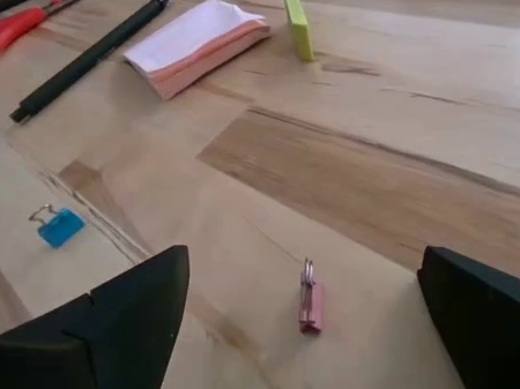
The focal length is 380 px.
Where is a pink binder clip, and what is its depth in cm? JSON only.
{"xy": [310, 304], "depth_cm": 11.3}
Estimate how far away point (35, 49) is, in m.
0.303
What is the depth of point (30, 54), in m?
0.298
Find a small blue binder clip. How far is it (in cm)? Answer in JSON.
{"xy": [56, 230], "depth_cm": 15.7}
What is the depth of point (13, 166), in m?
0.206
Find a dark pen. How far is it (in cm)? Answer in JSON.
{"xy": [102, 49], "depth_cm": 25.7}
